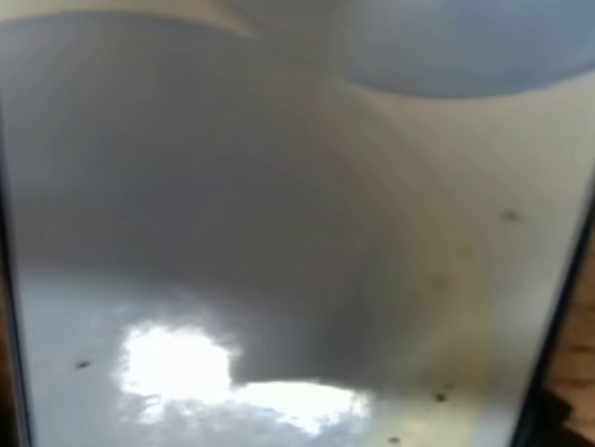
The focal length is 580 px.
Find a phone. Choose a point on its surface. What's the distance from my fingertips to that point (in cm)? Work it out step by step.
Where the fingertips would meet: at (227, 446), depth: about 9.5 cm
Phone: at (308, 108), depth: about 6.5 cm
Ahead = object depth - fingertip depth = 6.5 - 9.5 = -3.0 cm
Right of the fingertips: about 1.0 cm
Down from the fingertips: about -4.9 cm
Total distance = sqrt(ahead^2 + right^2 + down^2) = sqrt((-3.0)^2 + 1.0^2 + (-4.9)^2) = 5.8 cm
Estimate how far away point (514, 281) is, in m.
0.073
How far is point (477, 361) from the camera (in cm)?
7.8
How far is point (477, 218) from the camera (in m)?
0.070
